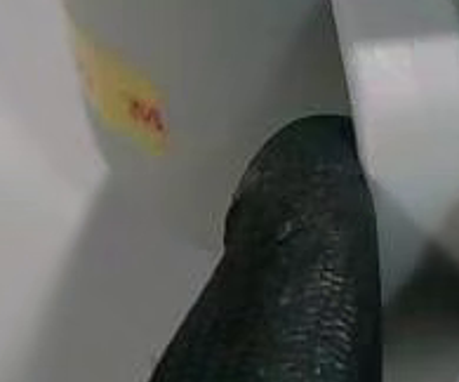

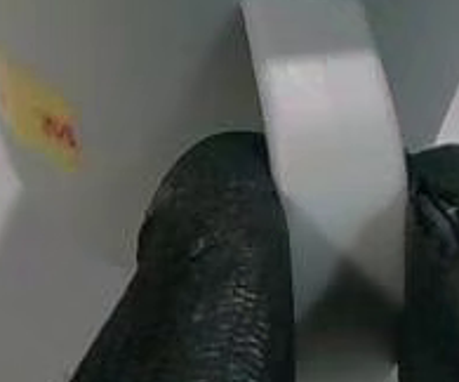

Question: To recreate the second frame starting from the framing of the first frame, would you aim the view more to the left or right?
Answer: right

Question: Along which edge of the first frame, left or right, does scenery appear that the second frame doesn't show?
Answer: left

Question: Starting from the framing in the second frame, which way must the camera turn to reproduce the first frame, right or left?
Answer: left

